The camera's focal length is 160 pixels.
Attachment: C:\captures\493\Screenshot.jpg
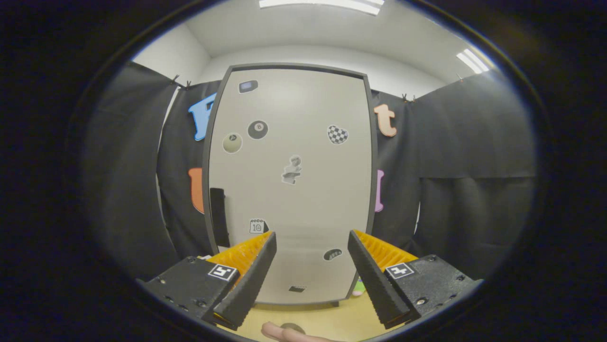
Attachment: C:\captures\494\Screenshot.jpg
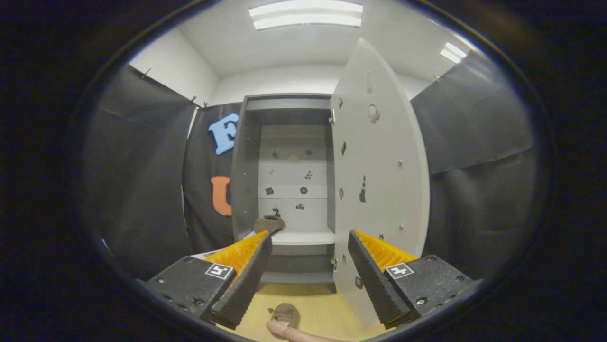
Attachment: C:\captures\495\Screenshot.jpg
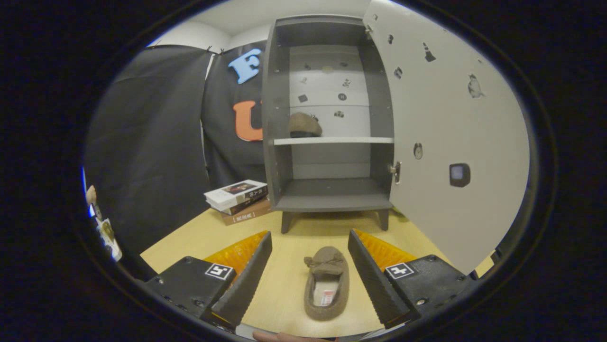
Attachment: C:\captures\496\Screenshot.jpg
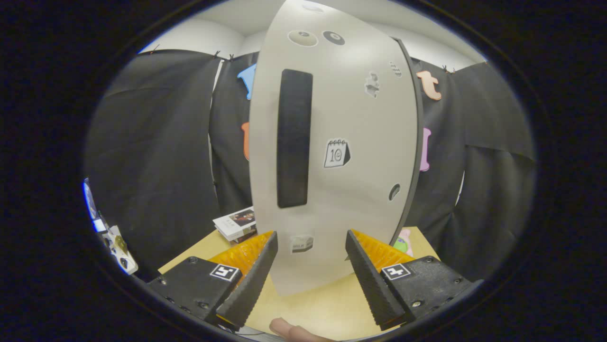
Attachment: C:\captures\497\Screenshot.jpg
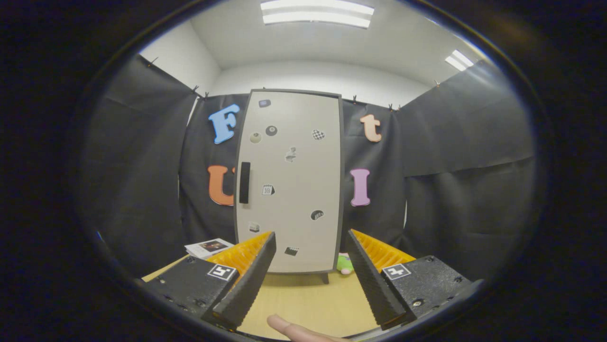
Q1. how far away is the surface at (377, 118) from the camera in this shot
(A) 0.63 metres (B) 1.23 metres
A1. B

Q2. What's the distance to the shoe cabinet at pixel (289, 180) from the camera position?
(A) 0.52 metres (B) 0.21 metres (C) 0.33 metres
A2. A

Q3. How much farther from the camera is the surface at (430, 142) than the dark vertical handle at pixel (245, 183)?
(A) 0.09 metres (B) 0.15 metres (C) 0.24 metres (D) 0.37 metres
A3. D

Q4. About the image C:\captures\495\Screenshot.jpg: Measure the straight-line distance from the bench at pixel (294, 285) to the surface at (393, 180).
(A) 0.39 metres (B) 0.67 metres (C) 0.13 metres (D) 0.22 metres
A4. A

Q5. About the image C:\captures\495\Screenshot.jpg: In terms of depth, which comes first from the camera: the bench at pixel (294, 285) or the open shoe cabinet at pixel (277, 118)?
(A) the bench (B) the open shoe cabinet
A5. A

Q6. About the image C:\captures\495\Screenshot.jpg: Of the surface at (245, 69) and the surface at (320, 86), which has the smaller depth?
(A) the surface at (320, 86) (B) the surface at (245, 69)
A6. A

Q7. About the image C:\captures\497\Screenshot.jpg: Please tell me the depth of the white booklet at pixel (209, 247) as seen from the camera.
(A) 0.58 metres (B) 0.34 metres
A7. A

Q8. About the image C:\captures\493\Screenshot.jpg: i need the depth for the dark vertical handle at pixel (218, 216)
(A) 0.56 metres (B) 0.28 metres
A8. B

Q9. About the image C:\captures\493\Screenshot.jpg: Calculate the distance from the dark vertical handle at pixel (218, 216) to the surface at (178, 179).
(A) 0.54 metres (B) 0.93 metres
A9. B

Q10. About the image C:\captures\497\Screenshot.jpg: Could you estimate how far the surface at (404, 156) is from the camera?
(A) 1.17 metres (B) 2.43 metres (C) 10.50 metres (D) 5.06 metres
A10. A

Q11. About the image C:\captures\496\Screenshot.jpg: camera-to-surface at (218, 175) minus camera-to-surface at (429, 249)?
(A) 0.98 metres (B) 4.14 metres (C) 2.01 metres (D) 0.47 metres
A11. D

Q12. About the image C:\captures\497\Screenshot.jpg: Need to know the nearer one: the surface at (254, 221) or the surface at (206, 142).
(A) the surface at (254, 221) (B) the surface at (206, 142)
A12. A

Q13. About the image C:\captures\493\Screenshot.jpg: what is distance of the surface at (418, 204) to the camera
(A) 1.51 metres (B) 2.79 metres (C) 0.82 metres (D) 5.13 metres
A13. C

